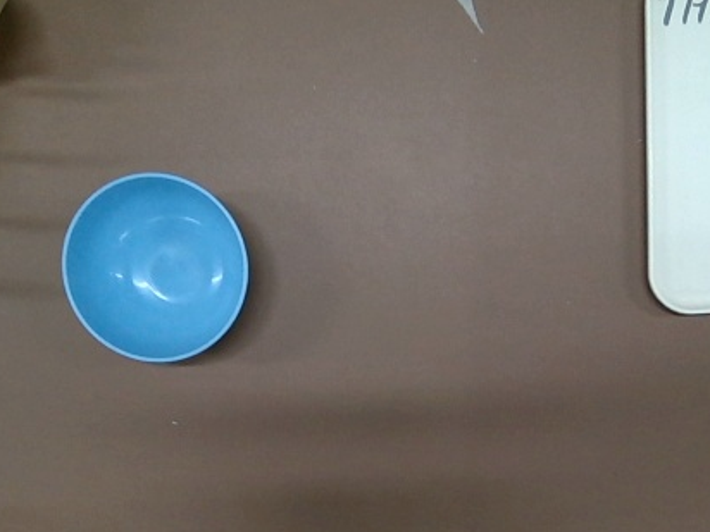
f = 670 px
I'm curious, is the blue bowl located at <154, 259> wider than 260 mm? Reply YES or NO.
NO
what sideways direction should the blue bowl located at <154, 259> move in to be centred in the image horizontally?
right
